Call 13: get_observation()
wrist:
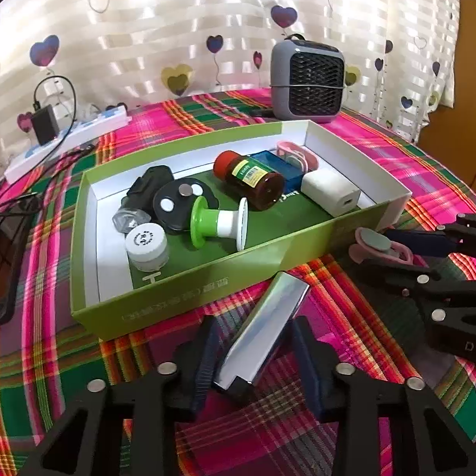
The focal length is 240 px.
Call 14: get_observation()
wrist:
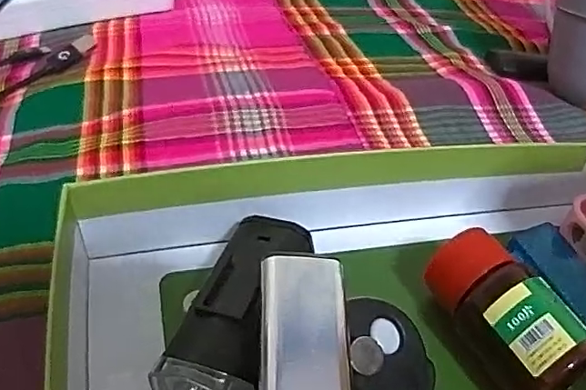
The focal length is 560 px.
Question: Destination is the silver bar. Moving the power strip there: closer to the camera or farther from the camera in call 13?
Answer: Closer.

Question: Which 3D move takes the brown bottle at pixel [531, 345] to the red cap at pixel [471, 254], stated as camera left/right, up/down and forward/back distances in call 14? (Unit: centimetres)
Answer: Left: 1.2 centimeters, up: 2.5 centimeters, forward: 2.0 centimeters.

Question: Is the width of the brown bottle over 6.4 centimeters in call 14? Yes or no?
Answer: No.

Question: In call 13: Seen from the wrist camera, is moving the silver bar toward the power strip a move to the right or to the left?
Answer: Left.

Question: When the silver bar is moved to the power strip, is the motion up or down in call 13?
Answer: Up.

